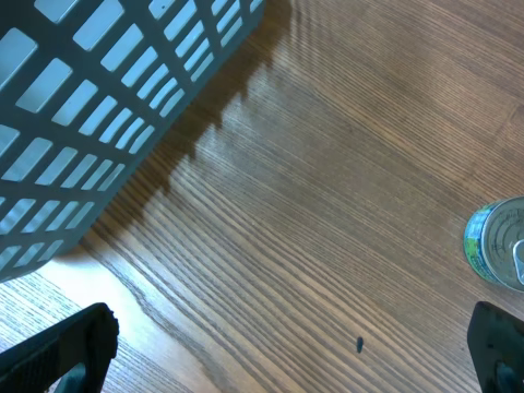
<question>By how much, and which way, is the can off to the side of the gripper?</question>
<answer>Right: 0.179 meters.</answer>
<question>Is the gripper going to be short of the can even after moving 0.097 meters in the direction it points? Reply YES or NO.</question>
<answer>YES.</answer>
